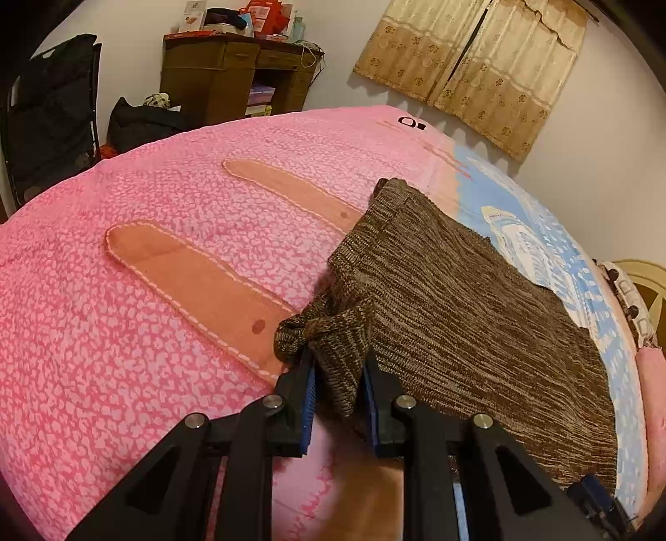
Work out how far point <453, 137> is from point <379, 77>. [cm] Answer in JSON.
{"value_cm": 76.5}
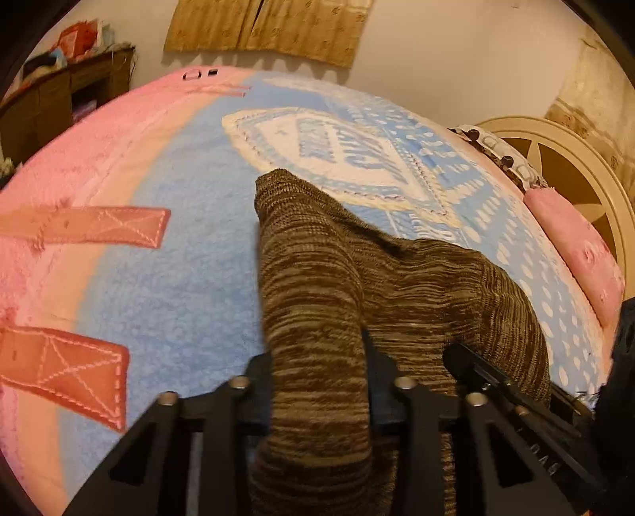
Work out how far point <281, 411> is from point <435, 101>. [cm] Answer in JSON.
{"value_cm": 251.4}
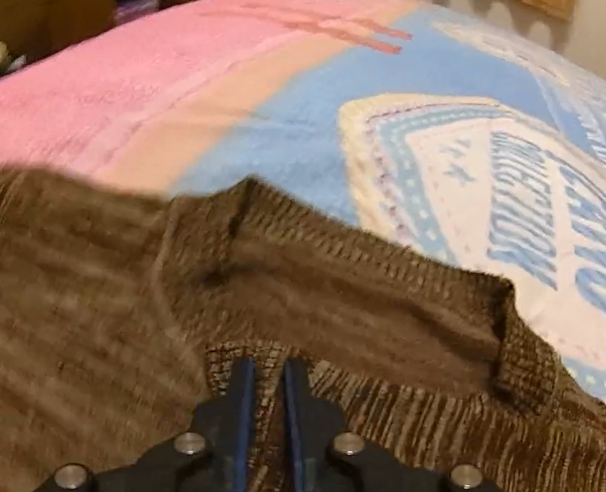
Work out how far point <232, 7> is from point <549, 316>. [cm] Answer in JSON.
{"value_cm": 59.8}
